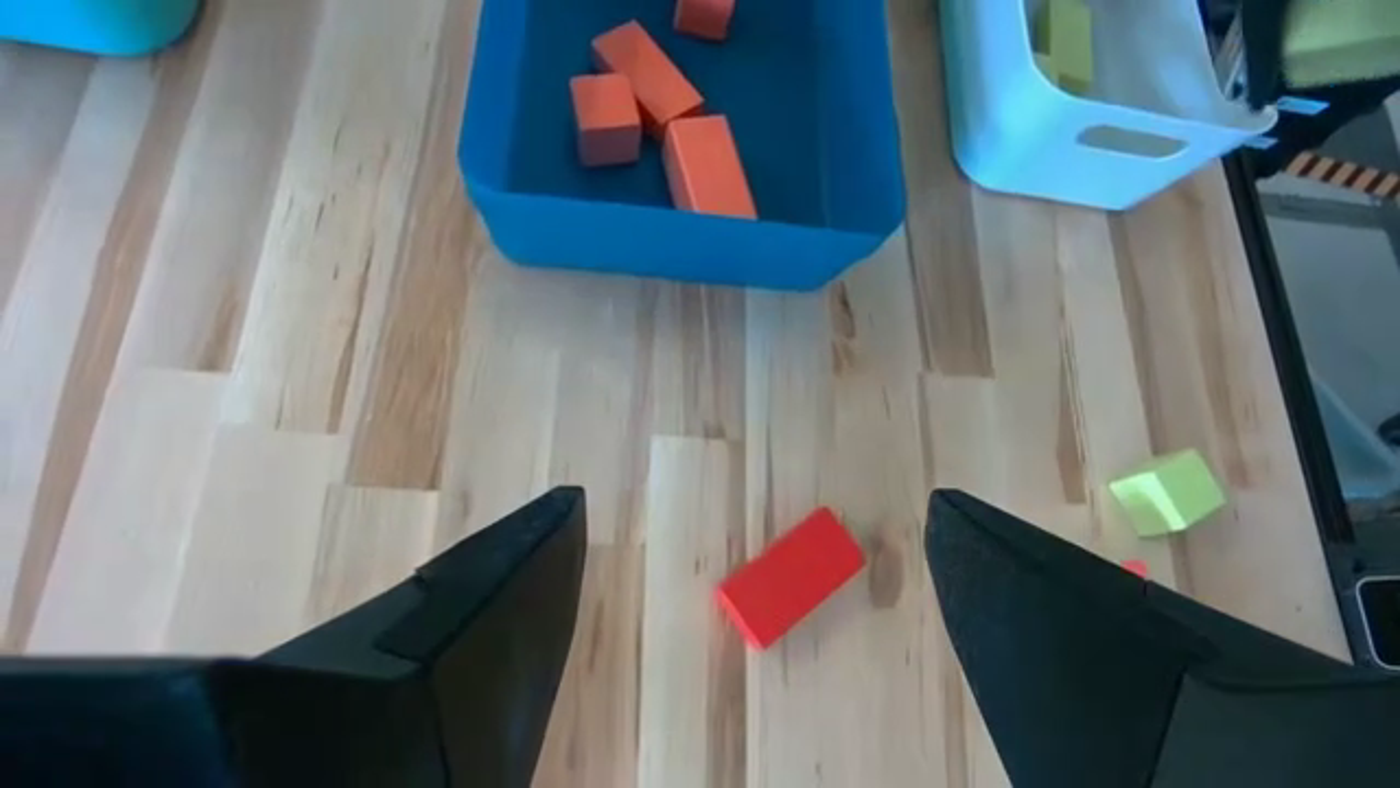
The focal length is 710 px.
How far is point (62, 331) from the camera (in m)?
0.29
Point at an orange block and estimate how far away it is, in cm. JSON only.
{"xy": [707, 178], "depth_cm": 33.4}
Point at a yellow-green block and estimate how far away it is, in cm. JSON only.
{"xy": [1169, 495], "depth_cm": 33.1}
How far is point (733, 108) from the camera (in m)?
0.39
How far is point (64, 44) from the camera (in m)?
0.32
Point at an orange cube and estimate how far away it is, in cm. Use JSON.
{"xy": [604, 99], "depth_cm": 33.6}
